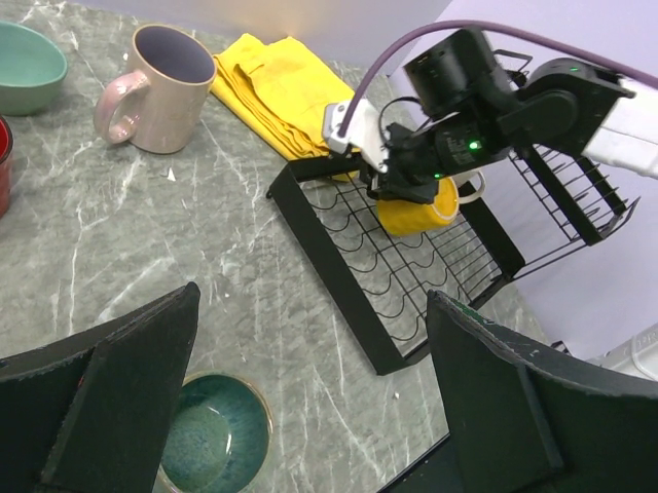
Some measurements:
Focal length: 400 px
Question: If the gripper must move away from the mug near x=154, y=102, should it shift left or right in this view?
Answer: Right

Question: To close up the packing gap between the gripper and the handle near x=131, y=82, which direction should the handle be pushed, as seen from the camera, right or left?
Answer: Right

